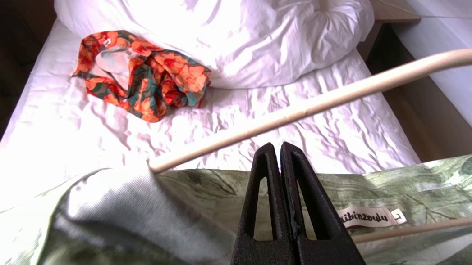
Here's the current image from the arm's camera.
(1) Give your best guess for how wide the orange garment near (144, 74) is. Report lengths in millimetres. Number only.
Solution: 223
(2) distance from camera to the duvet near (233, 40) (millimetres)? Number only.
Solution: 859
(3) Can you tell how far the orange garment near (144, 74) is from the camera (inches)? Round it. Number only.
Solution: 33
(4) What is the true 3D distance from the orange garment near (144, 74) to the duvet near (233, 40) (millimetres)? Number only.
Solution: 281
